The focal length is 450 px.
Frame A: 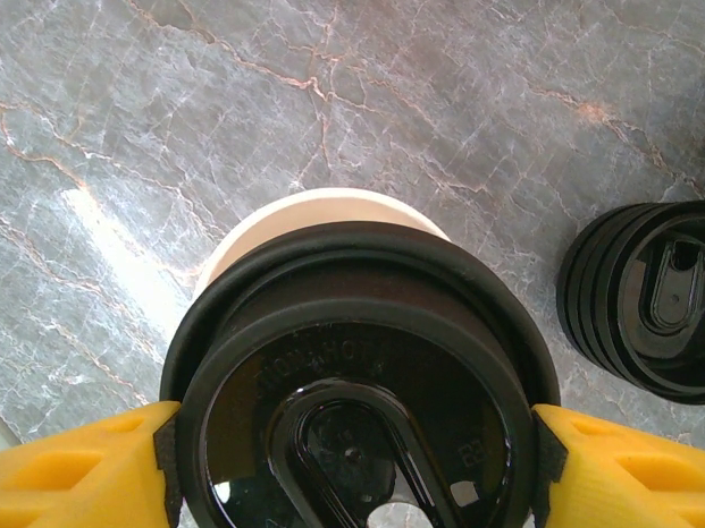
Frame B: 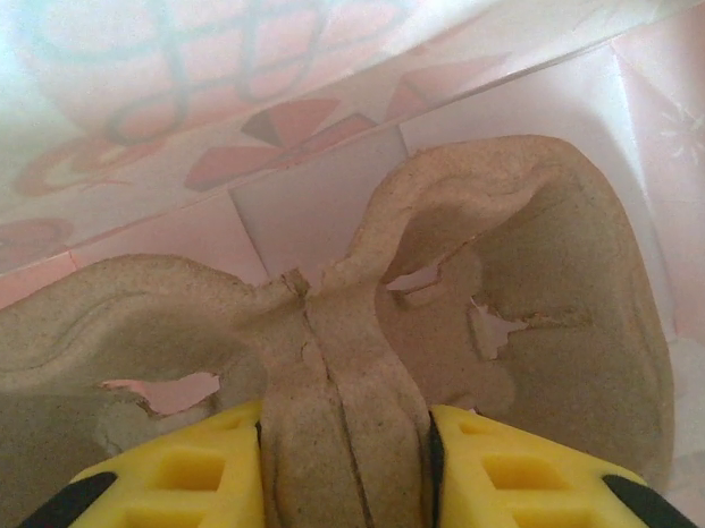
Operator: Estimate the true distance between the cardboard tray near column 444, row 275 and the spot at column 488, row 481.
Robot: My estimate is 7.8 centimeters.
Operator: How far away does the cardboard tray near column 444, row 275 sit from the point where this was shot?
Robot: 13.5 centimeters, roughly.
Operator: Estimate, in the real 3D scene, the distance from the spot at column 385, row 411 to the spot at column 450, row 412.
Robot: Roughly 1.7 centimeters.
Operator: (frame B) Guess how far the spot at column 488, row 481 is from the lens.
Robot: It's roughly 6.3 centimeters from the lens.
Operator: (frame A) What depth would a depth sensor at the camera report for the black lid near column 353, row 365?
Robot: It's about 8.3 centimeters away.
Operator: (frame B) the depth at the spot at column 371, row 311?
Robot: 8.1 centimeters or so.
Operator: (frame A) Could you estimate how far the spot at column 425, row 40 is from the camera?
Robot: The spot at column 425, row 40 sits about 23.1 centimeters away.
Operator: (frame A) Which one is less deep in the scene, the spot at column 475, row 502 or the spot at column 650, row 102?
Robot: The spot at column 475, row 502 is in front.
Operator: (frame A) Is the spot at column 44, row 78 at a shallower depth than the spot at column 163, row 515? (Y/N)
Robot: N
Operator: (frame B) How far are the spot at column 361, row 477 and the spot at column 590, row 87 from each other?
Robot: ~14.1 centimeters
